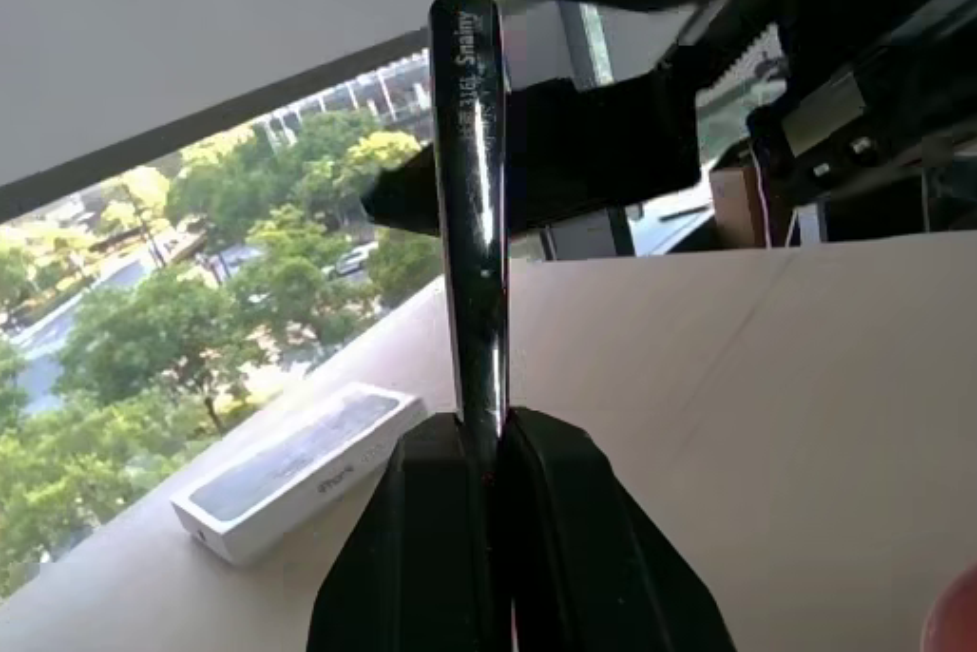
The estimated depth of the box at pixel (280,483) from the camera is 490 mm.
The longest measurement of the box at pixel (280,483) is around 170 mm.
